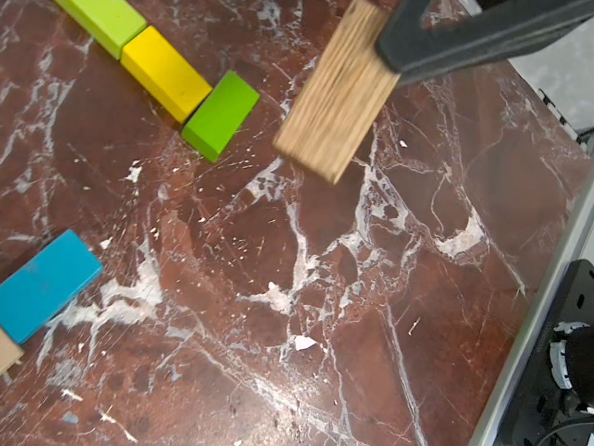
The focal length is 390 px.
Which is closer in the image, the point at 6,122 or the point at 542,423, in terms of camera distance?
the point at 6,122

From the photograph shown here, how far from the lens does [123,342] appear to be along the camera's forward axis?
8.39 inches

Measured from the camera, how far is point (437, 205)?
385 millimetres

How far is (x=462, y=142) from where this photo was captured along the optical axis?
42.7cm

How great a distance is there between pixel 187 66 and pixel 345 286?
191 mm

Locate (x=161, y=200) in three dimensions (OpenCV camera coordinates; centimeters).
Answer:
(-9.2, -1.4, 25.2)

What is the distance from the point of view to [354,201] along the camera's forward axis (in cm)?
33.9

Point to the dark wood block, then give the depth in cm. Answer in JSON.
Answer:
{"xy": [334, 92], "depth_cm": 15.9}

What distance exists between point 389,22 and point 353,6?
1.5cm

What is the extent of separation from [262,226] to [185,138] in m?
0.08

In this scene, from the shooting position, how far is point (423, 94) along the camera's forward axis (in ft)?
1.38

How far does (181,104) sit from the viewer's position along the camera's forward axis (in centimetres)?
26.5

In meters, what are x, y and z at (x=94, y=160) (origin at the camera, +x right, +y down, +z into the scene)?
(-0.133, -0.039, 0.235)

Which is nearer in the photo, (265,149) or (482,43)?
(482,43)

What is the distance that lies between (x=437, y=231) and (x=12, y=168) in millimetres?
336

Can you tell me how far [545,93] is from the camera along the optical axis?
0.60m

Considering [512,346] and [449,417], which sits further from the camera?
[512,346]

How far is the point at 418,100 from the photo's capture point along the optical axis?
1.357 feet
